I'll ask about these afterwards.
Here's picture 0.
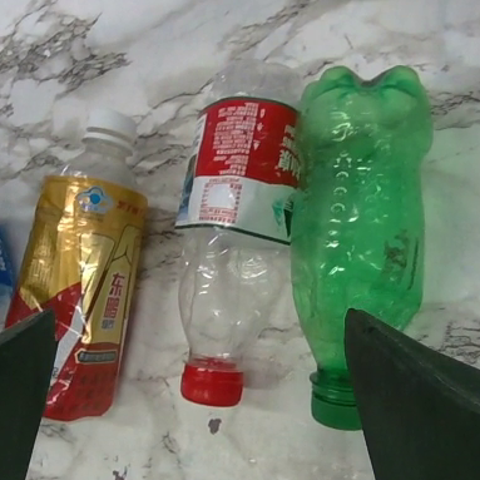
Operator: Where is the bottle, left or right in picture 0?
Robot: right
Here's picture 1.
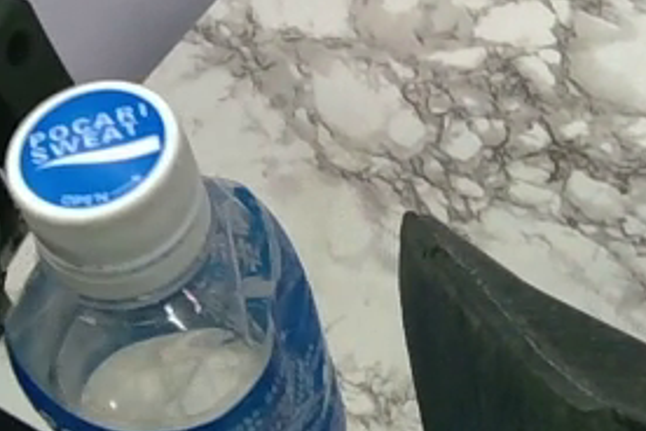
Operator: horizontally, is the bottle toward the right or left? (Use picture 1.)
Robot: left
